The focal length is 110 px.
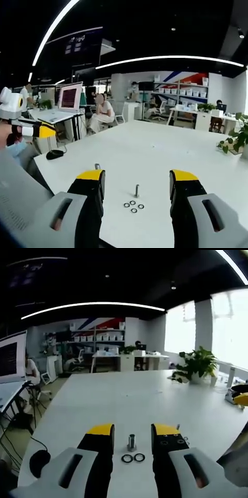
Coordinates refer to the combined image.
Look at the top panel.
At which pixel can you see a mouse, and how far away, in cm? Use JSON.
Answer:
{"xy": [54, 153], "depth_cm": 49.6}

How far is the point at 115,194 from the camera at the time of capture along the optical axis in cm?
31.0

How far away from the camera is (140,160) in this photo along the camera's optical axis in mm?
512

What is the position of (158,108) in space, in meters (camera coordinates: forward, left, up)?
(4.366, -1.423, 0.637)

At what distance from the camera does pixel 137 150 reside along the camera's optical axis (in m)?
0.621

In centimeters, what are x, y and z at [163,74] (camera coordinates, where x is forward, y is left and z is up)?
(477.4, -188.9, 245.5)

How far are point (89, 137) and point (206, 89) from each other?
4.999 meters

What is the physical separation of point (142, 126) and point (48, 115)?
918 mm

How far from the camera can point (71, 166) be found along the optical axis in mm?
447

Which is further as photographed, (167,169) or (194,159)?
(194,159)

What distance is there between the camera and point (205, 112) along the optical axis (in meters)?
2.532

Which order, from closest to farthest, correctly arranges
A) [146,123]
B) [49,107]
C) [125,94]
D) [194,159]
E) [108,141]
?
[194,159] < [108,141] < [146,123] < [49,107] < [125,94]

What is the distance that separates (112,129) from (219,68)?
17.902ft

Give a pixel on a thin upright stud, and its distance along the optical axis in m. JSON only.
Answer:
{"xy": [137, 190], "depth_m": 0.287}

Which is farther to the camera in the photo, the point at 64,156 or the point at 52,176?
the point at 64,156

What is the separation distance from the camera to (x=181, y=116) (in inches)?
165.52

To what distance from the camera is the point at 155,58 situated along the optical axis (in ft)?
10.698

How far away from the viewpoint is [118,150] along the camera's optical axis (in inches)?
24.56

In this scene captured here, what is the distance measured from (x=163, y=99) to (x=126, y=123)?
4243mm
